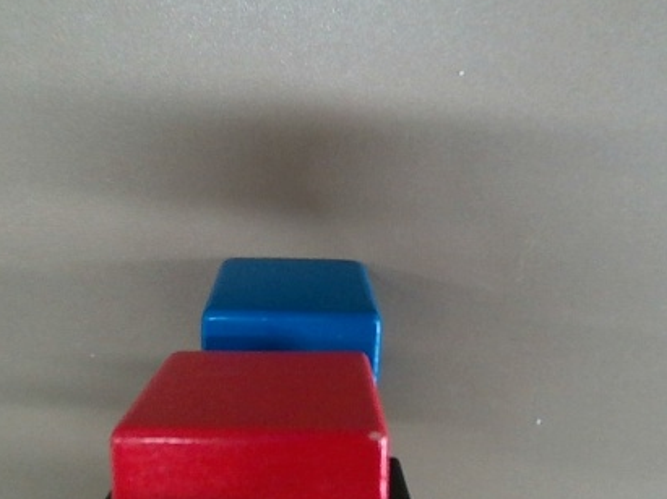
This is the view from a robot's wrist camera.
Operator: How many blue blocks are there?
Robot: There is one blue block.
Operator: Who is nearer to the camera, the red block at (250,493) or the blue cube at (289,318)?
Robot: The red block
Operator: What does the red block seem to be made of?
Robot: Painted wood
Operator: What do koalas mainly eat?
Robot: Eucalyptus leaves
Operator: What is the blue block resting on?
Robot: A plain grey surface
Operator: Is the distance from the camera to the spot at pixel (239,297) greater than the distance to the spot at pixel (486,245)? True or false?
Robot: False
